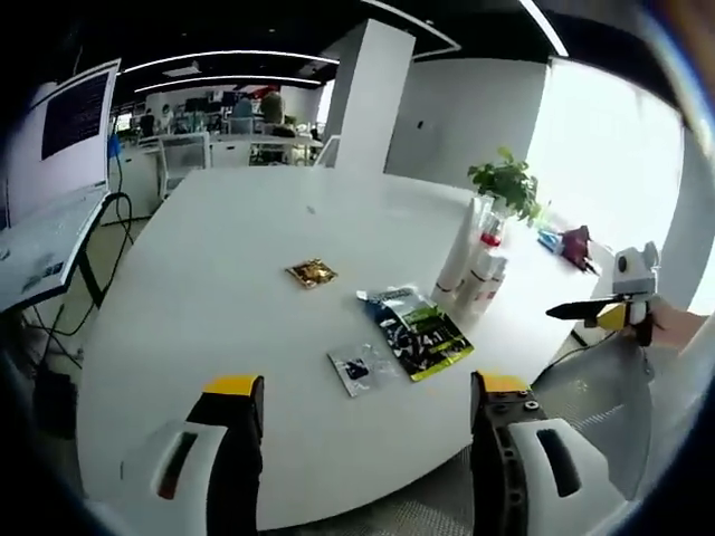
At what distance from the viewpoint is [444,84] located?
97.63 inches

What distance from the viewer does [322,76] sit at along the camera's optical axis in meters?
4.406

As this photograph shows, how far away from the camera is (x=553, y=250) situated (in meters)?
0.880

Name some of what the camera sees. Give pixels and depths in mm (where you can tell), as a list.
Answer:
- big round white table (223, 280): 318 mm
- little clear packet (359, 369)
- small gold shiny packet (312, 273): 380 mm
- green plant (508, 184): 858 mm

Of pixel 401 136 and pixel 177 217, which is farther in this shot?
pixel 401 136

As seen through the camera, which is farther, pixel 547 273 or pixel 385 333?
pixel 547 273

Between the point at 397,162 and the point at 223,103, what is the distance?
364.3 cm

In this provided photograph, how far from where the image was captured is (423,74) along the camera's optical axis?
2.710 meters

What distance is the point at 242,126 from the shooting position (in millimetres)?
2984

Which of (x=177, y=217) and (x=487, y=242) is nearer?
(x=487, y=242)

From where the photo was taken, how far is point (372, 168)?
116.89 inches

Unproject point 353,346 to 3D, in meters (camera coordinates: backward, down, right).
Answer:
(-0.276, 0.096, -0.011)

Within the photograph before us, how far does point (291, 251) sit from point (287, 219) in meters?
0.150

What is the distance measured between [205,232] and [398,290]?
0.409 meters

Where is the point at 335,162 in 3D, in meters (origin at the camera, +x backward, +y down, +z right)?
(-2.723, -1.306, -0.330)

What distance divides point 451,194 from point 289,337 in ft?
4.142

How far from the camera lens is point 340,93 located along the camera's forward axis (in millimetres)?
2403

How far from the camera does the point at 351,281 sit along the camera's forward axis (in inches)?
15.04
